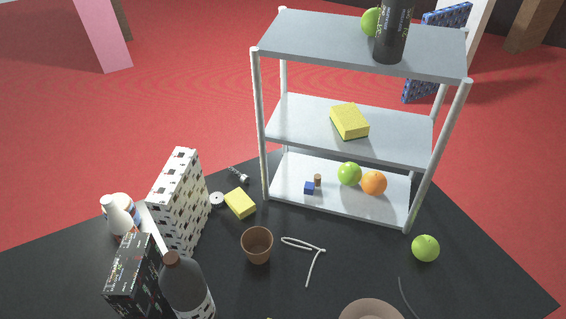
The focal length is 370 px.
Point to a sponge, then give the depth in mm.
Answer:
(349, 121), 960 mm

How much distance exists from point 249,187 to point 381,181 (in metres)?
0.424

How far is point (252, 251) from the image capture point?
1.051m

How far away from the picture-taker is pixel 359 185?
3.922 ft

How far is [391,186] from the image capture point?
3.902 feet

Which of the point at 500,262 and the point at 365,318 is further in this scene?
the point at 500,262

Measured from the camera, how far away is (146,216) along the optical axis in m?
1.145

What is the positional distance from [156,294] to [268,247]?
316 mm

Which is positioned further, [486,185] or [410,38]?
[486,185]

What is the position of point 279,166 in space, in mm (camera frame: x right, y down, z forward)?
(-12, 25, 1257)

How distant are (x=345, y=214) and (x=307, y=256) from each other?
178 mm

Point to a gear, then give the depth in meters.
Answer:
[217, 199], 1.159 meters

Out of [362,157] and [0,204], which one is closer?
[362,157]

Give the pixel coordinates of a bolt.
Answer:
[239,175]

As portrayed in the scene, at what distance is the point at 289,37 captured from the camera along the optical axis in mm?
829

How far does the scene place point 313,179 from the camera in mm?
1216

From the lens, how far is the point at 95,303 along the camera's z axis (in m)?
0.960

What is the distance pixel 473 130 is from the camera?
2.595 meters

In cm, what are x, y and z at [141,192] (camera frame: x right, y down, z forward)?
(-87.5, 20.5, 226.6)

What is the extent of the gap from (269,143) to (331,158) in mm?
1276
